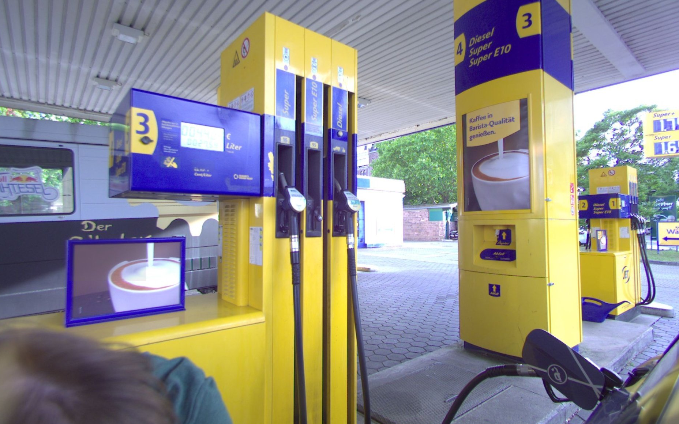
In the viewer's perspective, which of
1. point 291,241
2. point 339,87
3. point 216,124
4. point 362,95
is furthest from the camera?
point 291,241

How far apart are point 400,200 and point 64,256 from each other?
22.9m

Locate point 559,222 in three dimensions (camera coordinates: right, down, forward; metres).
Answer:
(2.07, 0.09, 3.46)

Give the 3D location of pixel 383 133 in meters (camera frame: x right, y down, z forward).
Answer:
(1.67, -2.82, 13.67)

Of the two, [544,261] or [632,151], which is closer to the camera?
[544,261]

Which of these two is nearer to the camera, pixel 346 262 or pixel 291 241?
pixel 346 262

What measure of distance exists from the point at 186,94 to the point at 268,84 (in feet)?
1.53

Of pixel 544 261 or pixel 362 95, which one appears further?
pixel 544 261

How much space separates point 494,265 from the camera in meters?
13.9

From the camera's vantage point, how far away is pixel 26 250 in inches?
157

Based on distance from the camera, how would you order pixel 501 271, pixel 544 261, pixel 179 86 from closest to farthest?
pixel 179 86 → pixel 501 271 → pixel 544 261

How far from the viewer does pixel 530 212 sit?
3318 millimetres

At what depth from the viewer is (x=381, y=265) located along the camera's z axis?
12987mm

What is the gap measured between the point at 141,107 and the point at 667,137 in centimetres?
2193

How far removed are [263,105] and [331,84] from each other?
344 mm

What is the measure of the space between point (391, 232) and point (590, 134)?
1383 cm

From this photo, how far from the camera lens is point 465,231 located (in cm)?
380

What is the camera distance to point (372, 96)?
1.84 meters

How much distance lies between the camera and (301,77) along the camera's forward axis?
4.77 feet

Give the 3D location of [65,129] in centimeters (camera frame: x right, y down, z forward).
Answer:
(-335, -97, 437)

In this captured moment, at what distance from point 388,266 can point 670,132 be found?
1470 cm

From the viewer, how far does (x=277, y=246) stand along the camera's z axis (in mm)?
20520

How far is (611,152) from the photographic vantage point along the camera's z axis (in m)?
22.6
